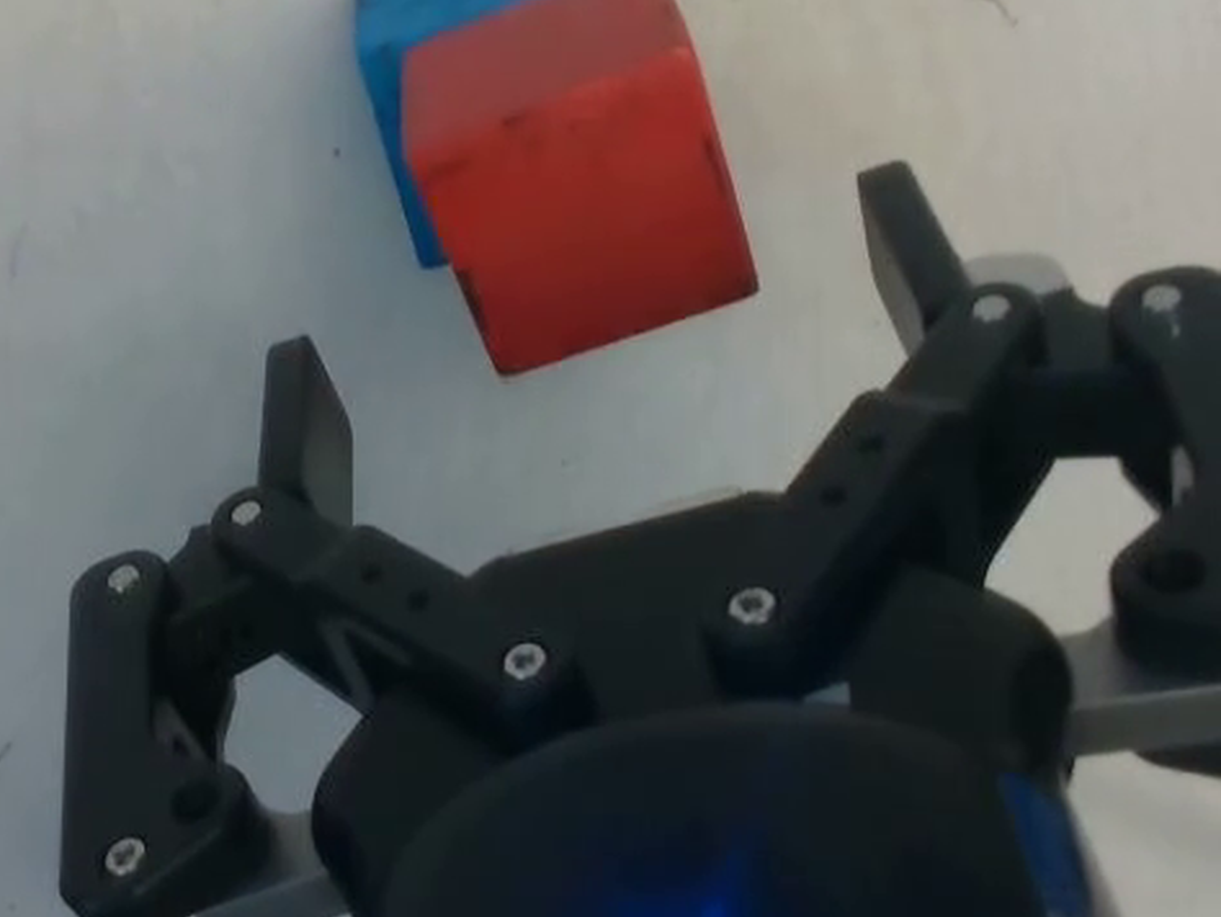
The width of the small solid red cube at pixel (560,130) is 4.7 cm.
